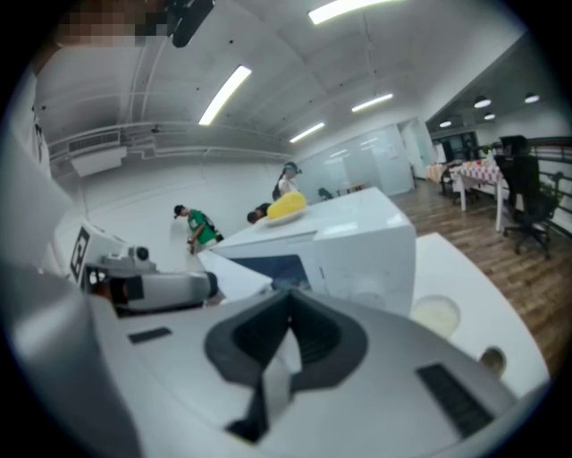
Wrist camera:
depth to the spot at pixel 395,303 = 0.11 m
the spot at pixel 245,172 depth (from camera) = 3.88 m
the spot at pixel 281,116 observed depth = 3.77 m
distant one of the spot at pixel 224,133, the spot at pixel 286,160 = The spot at pixel 286,160
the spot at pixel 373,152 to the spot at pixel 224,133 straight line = 4.77 m
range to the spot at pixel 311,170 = 5.24 m
